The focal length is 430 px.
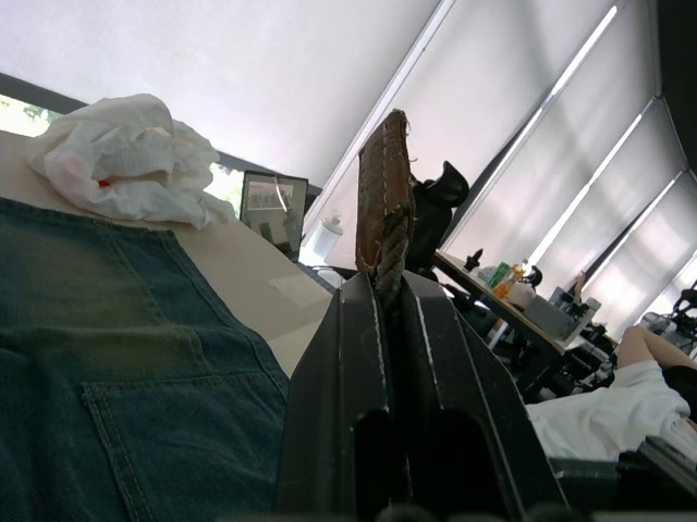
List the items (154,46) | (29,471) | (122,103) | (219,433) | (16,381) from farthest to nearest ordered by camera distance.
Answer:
(154,46) > (122,103) > (219,433) > (16,381) > (29,471)

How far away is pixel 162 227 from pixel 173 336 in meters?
0.20

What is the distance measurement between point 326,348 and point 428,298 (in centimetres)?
2.0

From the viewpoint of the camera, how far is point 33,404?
0.22m

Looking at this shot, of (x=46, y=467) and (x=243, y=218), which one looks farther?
(x=243, y=218)

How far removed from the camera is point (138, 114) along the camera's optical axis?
45.8 centimetres

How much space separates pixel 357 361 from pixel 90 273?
0.36 metres

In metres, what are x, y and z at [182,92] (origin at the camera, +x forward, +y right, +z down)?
(0.835, -0.329, -0.328)

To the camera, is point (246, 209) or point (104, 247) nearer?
point (104, 247)

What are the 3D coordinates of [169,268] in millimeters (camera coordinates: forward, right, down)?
(426, -181, 9)

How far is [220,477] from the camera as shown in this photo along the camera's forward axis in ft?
0.83

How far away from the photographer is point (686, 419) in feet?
2.70

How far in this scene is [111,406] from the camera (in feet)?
0.81

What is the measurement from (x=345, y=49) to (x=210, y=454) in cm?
117.4

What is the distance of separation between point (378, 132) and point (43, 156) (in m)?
0.45

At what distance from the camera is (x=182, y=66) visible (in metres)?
0.81

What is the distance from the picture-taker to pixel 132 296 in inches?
13.94

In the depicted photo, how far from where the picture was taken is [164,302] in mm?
374

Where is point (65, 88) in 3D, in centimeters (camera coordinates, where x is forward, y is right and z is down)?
(64.5, -43.5, -26.2)

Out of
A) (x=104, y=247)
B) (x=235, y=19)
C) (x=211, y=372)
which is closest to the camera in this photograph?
(x=211, y=372)

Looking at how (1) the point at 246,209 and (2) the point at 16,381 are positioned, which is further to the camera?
(1) the point at 246,209

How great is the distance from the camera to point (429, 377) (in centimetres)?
6.1

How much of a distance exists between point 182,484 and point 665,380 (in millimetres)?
1072
